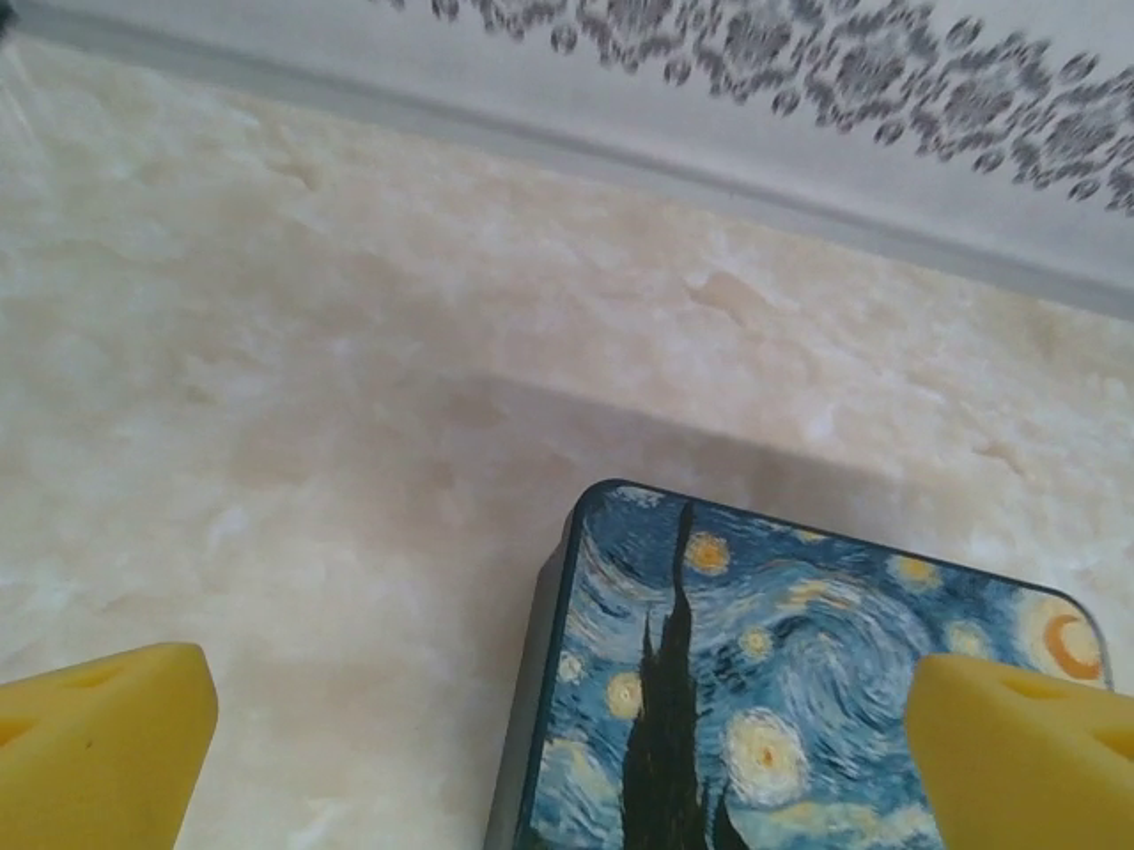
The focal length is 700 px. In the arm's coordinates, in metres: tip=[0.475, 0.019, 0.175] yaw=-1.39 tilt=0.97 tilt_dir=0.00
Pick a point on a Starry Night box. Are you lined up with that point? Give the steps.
Starry Night box: pixel (722, 654)
Going straight down, the gripper lands at: (440, 752)
Gap right in the image ≈ 0.067 m
Gap up in the image ≈ 0.021 m
Image right, in the arm's axes = (cos(yaw), sin(yaw)) = (cos(-1.39), sin(-1.39)) = (0.180, -0.984)
Image up, in the arm's axes = (-sin(yaw), cos(yaw)) = (0.984, 0.180)
Move = gap right · image right + gap up · image up = 0.067 · (0.180, -0.984) + 0.021 · (0.984, 0.180) = (0.033, -0.062) m
Target = tip + move = (0.475, 0.019) + (0.033, -0.062) = (0.508, -0.043) m
Distance to move = √(0.033² + (-0.062)²) = 0.070 m
Lined up (within 0.02 m)? 0.070 ≥ 0.02, so no
